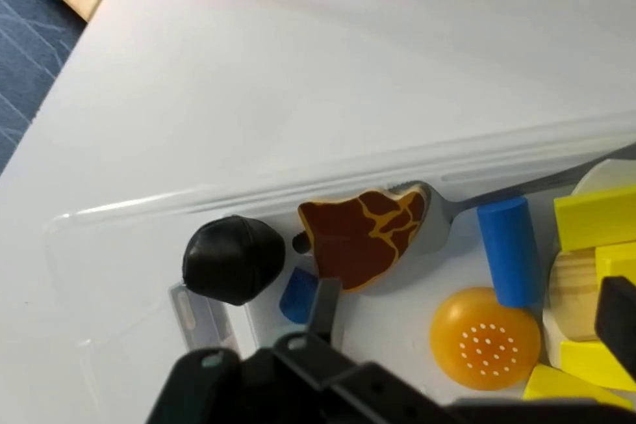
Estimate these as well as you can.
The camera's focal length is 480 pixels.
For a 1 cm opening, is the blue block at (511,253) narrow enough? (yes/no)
No
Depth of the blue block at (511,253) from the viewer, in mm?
Its depth is about 275 mm.
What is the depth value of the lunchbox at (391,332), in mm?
Approximately 337 mm.
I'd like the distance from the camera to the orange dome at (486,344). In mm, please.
Roughly 284 mm from the viewpoint.
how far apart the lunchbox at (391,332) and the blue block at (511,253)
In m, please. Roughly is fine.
approx 0.11 m
